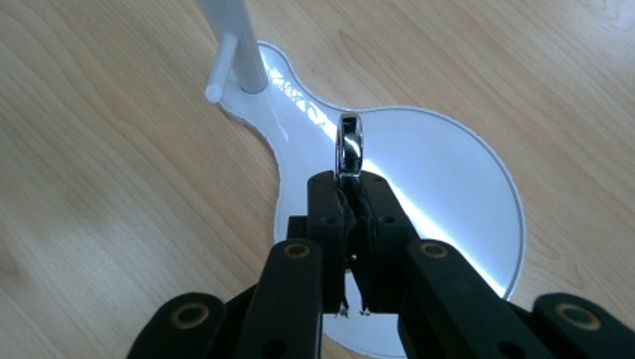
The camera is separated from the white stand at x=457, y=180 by 23 centimetres.
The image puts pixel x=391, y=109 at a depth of 23 centimetres.
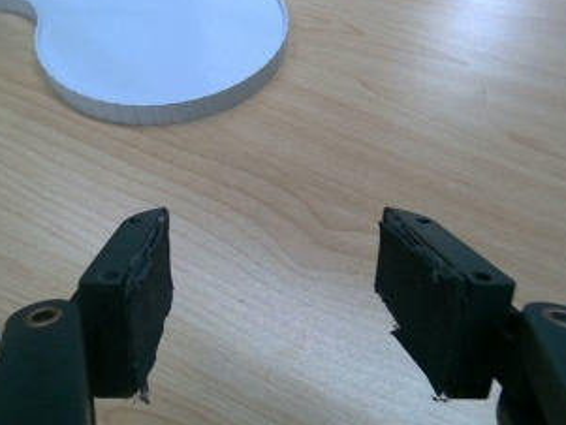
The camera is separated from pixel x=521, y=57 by 29 centimetres.
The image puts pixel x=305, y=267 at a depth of 20 centimetres.
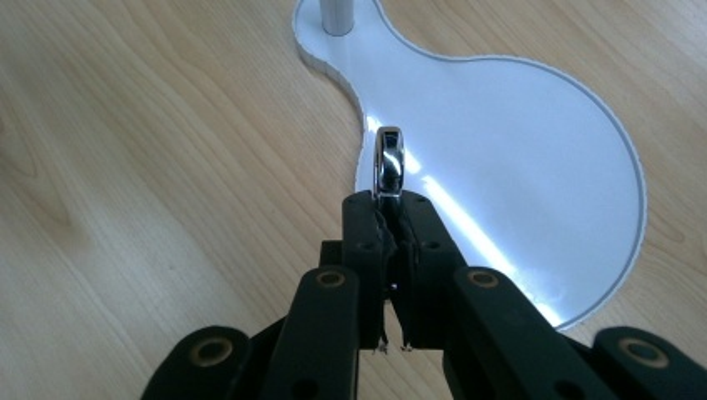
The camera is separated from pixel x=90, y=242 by 23 centimetres.
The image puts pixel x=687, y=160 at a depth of 23 centimetres.
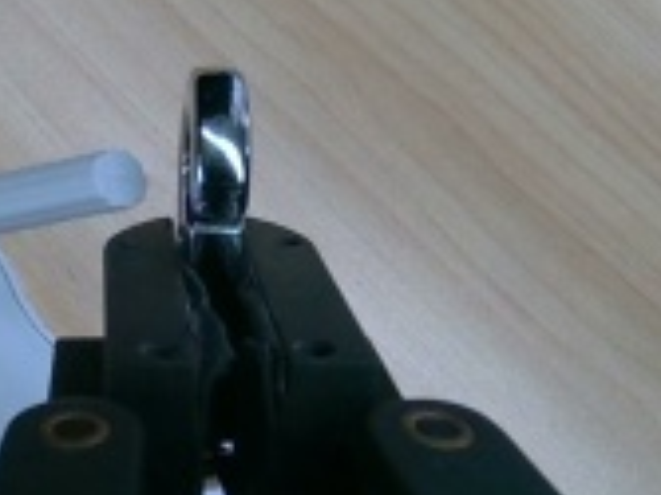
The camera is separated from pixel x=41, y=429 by 7 centimetres.
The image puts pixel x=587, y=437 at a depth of 28 centimetres.
